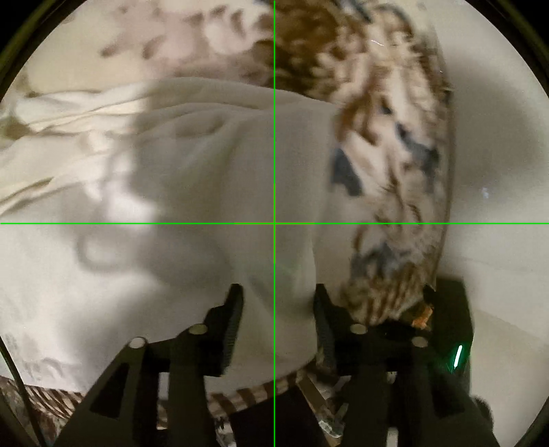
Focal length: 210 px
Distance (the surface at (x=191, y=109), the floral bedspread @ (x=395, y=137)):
20.9 cm
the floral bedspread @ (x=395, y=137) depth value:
19.5 cm
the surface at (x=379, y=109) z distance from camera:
17.4 cm
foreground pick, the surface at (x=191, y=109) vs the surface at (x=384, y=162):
the surface at (x=191, y=109)
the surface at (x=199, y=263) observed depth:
14.0 cm
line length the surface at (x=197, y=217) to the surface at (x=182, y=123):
6.3 cm
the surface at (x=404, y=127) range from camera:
19.8 cm
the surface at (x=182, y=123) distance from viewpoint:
11.1 cm
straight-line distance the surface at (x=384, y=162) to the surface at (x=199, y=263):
20.4 cm
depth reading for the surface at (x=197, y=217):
13.3 cm
